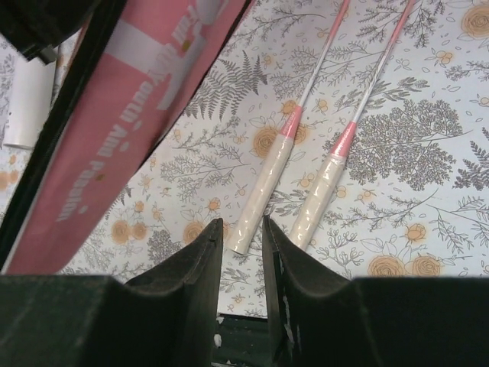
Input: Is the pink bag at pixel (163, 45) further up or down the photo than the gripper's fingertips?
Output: Up.
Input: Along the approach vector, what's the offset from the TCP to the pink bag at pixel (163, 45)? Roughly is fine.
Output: 15 centimetres.
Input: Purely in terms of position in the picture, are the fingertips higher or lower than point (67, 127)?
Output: Lower.
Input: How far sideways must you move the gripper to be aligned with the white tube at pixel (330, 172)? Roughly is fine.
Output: 10 centimetres right.
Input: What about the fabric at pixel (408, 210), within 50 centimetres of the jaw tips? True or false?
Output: True.
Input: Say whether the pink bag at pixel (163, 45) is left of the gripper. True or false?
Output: True.
